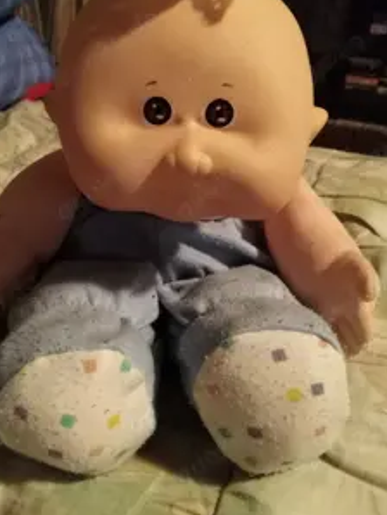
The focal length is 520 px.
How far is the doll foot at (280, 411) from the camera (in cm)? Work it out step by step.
Opposite edges: (192, 400), (350, 400)
True size ≈ 8.0 cm
Size in pixels = 350 − 192 = 158 px
Distance = focal length × true size ÷ size in pixels = 520 × 8.0 ÷ 158 = 26.3 cm
